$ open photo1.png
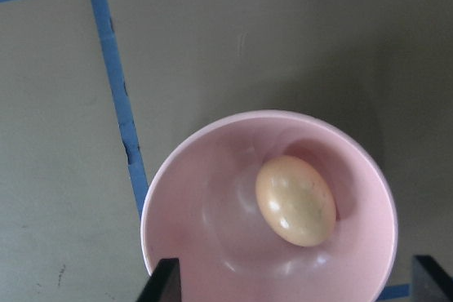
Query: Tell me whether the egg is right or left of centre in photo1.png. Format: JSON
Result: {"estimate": "right"}
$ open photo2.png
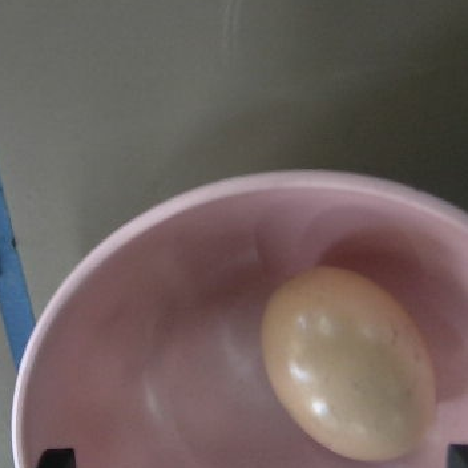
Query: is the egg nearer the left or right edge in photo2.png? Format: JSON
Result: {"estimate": "right"}
